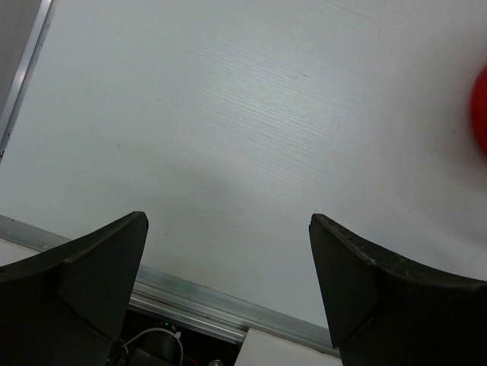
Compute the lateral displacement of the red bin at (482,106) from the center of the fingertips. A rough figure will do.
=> 31 cm to the right.
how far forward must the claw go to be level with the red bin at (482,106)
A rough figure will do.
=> 23 cm.
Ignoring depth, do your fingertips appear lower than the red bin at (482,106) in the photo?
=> Yes.
